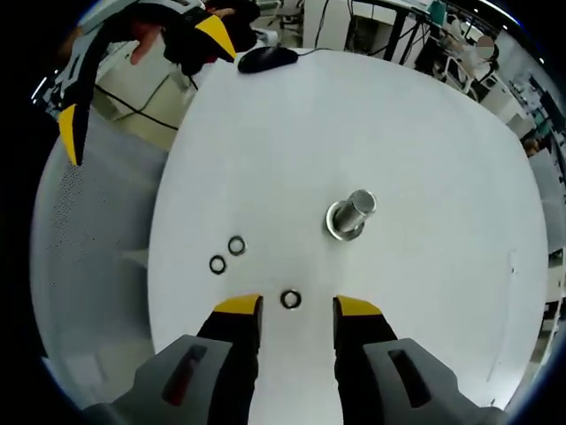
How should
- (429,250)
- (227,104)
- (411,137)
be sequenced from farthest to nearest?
(227,104), (411,137), (429,250)

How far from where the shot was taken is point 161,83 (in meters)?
1.413

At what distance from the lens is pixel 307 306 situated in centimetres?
15.3

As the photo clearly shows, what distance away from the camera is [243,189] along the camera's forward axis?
18.5 centimetres

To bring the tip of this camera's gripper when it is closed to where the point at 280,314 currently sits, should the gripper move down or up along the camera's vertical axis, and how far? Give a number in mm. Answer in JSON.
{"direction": "down", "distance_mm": 25}

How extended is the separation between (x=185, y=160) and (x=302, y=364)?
0.260 meters

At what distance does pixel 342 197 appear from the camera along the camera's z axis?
7.13 inches

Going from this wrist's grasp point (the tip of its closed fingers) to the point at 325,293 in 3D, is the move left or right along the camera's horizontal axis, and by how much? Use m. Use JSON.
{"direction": "right", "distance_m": 0.029}

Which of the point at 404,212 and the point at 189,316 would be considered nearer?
the point at 189,316

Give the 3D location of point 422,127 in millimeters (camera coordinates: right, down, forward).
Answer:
(205, -139, 211)

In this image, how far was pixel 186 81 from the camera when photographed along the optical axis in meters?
0.748

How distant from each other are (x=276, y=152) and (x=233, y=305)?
0.526 feet

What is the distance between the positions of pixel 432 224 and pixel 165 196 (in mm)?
314

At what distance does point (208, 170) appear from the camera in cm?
19.4

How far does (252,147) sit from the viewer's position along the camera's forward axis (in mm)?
200

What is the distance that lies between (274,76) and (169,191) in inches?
9.28

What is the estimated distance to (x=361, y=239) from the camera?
0.169m

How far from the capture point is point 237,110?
0.721 feet

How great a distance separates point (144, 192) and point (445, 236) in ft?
1.225

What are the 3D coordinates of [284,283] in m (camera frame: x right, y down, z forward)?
(-0.004, 0.059, 0.159)

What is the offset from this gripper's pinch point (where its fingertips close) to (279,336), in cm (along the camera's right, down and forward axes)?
(-1.3, 4.6, 2.0)

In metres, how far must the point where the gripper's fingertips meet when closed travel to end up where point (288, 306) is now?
0.033

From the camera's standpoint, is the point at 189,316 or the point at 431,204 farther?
the point at 431,204

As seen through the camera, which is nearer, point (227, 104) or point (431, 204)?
point (431, 204)

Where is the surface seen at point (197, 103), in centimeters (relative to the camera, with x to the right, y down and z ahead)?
(-14.5, -18.0, 23.2)

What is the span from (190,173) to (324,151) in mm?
155

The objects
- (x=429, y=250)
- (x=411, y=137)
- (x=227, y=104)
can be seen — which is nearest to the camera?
(x=429, y=250)
